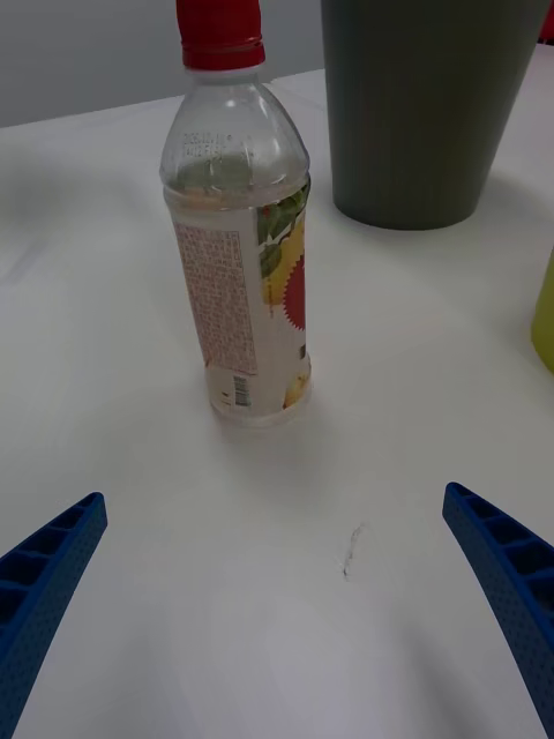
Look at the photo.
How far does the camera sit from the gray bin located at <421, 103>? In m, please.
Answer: 0.362
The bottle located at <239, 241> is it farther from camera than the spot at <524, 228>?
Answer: No
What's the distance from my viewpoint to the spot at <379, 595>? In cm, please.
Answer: 20.3
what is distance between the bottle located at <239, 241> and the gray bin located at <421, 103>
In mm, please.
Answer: 270
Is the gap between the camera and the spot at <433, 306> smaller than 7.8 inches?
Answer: No
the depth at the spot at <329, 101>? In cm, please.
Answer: 41.9
